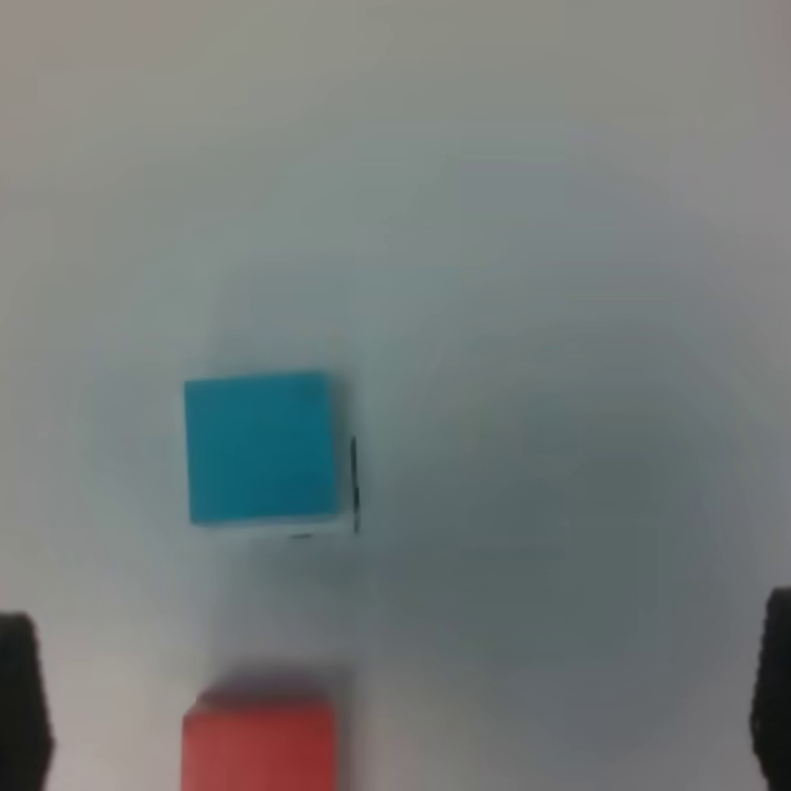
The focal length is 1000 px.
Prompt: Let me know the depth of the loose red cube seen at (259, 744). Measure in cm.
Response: That's 25.7 cm.

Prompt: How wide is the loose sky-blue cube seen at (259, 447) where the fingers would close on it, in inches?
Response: roughly 1.6 in

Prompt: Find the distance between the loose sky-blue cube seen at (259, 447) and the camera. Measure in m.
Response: Maybe 0.271 m.

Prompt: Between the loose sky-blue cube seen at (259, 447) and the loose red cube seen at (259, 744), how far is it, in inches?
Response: I'd say 3.0 in.

